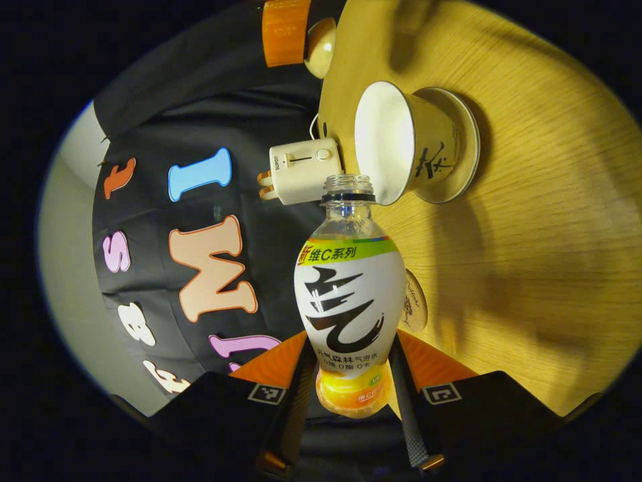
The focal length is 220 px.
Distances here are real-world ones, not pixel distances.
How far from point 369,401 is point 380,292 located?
103 millimetres

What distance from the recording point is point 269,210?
2.325 feet

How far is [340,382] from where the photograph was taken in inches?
4.01

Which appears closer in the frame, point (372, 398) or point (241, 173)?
point (372, 398)

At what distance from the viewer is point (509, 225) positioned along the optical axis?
3.63 inches

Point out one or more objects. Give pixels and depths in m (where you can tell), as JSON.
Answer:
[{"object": "water bottle", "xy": [350, 301]}, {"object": "teacup", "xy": [394, 144]}, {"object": "coaster", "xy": [414, 301], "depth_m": 0.235}]

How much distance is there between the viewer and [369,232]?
0.10m

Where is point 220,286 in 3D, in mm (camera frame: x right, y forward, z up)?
(-348, 660, -172)

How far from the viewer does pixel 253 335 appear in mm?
655

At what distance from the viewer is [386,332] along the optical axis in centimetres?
9.3

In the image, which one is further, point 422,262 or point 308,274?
point 422,262

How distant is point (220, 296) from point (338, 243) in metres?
0.70

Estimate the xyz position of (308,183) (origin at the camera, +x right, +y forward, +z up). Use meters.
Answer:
(-0.029, 0.451, 0.141)

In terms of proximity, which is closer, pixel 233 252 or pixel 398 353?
pixel 398 353

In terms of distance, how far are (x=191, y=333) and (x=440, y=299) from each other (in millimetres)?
852

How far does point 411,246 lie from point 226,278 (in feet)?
2.05

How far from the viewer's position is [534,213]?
7.1cm

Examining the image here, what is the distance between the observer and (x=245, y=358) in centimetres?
65.2
